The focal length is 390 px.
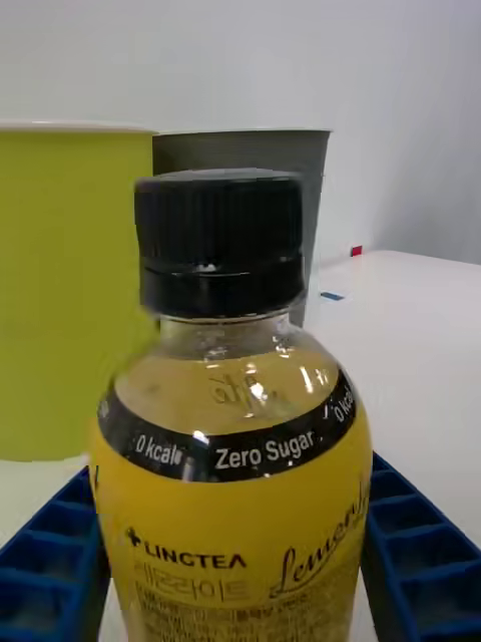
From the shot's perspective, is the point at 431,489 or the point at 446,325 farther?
the point at 446,325

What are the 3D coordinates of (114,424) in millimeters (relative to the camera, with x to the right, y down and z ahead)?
(-28, 23, 90)

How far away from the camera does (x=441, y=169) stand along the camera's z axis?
880 mm

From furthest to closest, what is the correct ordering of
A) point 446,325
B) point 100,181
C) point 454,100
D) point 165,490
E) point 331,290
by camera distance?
1. point 454,100
2. point 331,290
3. point 446,325
4. point 100,181
5. point 165,490

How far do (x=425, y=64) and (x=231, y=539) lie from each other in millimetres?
914

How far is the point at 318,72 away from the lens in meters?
0.59

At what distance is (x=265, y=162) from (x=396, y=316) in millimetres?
294

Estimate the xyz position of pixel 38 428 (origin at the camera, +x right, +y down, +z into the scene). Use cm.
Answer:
(-14.6, 7.7, 28.5)

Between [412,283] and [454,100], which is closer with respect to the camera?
[412,283]

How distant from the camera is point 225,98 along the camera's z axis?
0.50 metres

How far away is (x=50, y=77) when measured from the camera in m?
0.36

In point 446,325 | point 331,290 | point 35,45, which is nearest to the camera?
point 35,45

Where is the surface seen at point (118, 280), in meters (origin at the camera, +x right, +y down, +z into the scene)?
(-0.084, -0.030, 0.275)

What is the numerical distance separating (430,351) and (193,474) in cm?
42.5

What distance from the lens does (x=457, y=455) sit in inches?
11.41

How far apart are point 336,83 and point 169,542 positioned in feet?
2.32

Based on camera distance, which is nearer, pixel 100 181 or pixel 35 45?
pixel 100 181

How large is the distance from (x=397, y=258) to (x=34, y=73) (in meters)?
0.67

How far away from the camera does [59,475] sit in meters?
0.28

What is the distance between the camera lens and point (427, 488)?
0.864ft

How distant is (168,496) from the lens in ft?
0.25

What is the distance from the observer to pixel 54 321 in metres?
0.25

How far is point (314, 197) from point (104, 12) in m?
0.27
